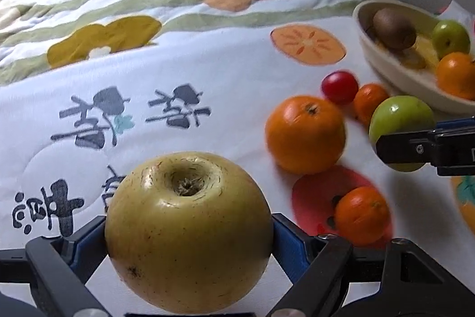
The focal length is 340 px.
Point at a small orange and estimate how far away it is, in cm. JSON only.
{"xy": [306, 128], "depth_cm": 21.0}
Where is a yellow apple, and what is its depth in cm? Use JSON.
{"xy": [189, 225], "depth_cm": 10.7}
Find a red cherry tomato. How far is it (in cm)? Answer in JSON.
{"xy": [341, 85], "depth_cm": 27.0}
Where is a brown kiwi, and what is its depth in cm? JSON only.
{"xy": [393, 27], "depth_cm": 31.3}
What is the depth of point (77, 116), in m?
0.277
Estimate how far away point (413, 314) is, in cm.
5.4
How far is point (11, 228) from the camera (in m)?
0.207
